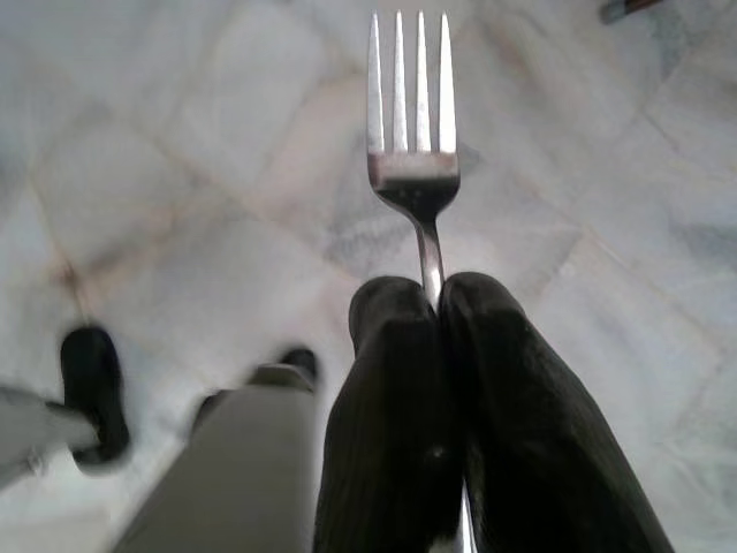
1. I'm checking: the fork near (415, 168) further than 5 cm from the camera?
yep
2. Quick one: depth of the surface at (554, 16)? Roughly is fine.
70 cm
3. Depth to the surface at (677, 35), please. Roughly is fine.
71 cm
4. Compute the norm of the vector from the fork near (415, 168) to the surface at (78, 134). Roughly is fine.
69 cm
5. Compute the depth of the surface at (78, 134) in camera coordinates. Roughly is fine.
64 cm
